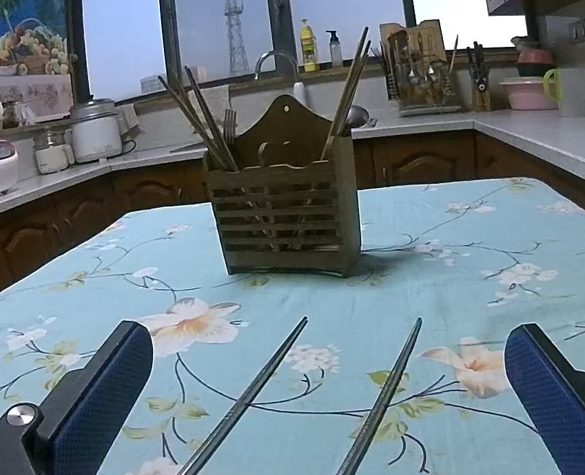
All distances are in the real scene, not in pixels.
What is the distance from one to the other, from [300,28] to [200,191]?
0.92m

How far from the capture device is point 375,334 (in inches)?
12.25

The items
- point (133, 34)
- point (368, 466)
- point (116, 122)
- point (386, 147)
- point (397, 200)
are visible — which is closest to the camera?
point (368, 466)

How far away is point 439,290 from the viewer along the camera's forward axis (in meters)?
0.35

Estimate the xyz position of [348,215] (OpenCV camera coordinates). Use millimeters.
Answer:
(57, -23, 430)

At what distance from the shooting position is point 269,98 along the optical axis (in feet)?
6.50

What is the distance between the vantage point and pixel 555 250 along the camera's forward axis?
1.240 ft

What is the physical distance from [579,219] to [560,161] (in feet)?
0.69

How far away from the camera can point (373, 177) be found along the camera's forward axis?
1.45m

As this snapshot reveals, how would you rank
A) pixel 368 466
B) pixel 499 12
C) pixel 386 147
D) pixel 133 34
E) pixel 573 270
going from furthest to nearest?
pixel 133 34 → pixel 499 12 → pixel 386 147 → pixel 573 270 → pixel 368 466

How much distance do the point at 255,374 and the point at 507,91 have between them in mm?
1768

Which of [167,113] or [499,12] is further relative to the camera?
[167,113]

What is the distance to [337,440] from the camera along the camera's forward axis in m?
0.21

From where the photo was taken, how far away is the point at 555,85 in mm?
1087

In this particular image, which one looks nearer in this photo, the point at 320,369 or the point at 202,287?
the point at 320,369

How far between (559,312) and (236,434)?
24.7 cm

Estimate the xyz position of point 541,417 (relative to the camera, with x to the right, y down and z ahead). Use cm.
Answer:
(5.8, 4.4, 8.2)

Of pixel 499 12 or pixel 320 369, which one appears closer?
pixel 320 369

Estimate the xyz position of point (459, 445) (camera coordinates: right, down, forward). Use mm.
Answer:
(84, 110, 190)

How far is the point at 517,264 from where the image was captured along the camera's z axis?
0.37 meters

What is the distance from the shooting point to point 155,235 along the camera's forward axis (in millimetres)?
673

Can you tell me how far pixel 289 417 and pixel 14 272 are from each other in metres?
1.27

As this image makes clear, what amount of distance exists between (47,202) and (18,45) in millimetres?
1203
